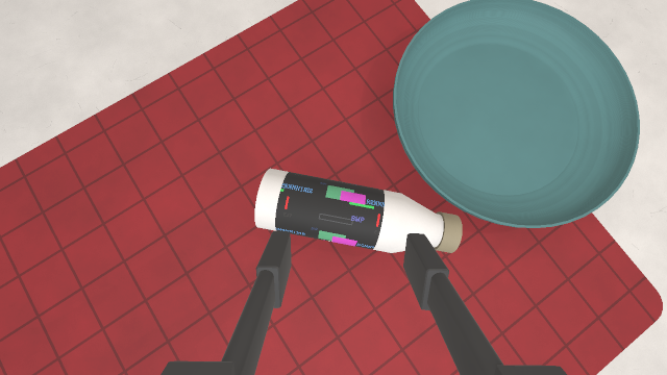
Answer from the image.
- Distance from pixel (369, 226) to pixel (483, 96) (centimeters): 18cm
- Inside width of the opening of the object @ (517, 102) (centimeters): 21cm
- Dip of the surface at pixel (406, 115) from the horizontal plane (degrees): 27 deg
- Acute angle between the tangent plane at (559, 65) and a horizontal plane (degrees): 21 deg
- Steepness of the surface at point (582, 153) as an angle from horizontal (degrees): 20 deg
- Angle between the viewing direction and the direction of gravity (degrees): 10 deg
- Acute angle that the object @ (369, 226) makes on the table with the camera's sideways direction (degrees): 11 deg
